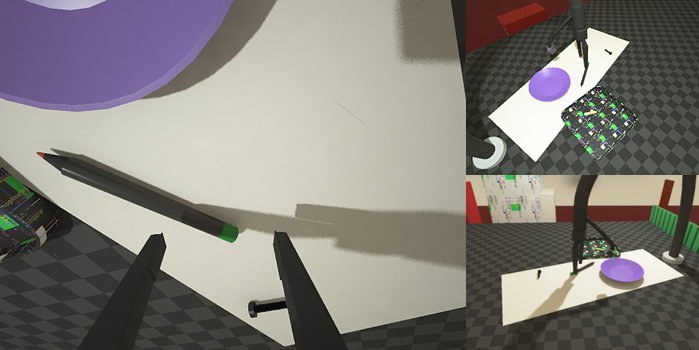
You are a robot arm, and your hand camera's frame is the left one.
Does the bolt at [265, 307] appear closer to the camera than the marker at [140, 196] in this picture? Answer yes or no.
No.
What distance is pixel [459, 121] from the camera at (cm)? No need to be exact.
12 cm.
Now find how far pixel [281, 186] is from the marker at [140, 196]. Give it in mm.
95 mm.
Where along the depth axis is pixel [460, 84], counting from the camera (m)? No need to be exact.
0.11 m.
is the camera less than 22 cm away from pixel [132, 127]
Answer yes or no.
Yes.
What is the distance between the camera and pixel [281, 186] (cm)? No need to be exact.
15 cm.
